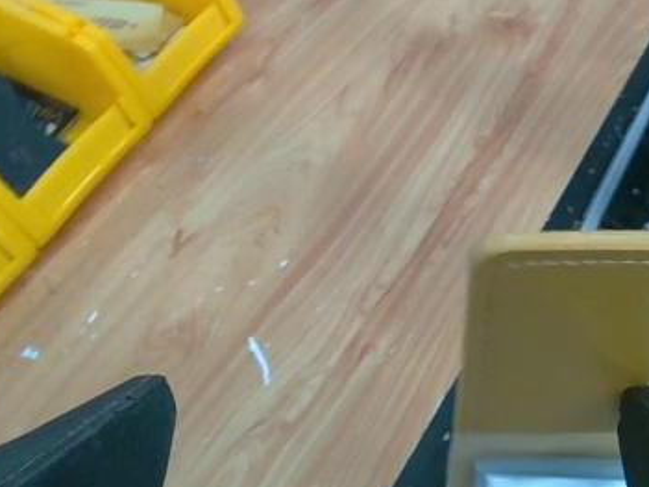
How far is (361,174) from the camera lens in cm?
56.6

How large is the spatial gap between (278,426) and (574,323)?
370 mm

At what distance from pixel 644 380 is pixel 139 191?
1.461 ft

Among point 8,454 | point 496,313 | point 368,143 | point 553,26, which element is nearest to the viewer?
point 8,454

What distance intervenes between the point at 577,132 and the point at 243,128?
257 millimetres

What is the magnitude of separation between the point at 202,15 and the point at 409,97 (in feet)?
0.530

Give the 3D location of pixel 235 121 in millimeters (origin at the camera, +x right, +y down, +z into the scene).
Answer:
(-62, -86, 573)

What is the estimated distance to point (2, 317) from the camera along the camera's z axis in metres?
0.486

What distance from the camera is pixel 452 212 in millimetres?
560

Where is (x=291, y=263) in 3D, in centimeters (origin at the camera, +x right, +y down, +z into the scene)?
(-2.1, 1.3, 52.5)

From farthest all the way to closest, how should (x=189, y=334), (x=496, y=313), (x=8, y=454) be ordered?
(x=189, y=334) > (x=496, y=313) > (x=8, y=454)

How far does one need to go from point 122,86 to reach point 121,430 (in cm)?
43.3

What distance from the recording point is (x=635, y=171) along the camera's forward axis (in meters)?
0.592

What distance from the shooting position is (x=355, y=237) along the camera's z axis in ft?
1.774

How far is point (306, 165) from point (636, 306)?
45.4 centimetres

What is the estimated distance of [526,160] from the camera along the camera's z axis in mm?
591

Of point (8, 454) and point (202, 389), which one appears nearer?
point (8, 454)

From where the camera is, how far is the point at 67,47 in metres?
0.509

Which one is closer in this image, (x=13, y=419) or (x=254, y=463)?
(x=13, y=419)

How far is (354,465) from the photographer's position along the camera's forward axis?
46.9 centimetres

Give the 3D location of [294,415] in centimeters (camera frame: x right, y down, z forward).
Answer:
(-1.7, 10.2, 47.8)

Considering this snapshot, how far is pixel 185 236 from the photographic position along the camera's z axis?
0.525 m

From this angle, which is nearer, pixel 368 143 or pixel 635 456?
pixel 635 456
